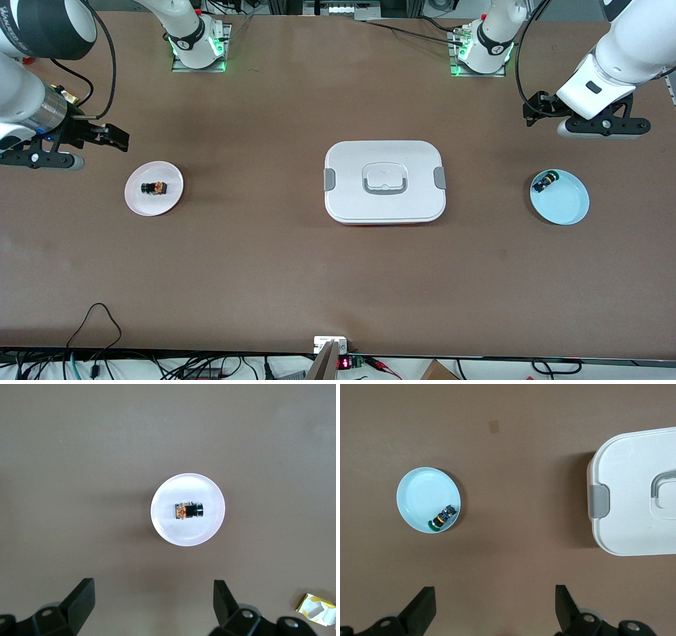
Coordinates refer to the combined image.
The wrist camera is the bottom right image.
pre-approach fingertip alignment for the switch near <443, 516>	Left: 16.8 centimetres, up: 1.7 centimetres.
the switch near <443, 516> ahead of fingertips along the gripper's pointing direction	38.2 centimetres.
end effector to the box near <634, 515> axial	22.7 centimetres.
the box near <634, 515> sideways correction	Right: 24.9 centimetres.
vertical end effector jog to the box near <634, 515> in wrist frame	Up: 3.6 centimetres.
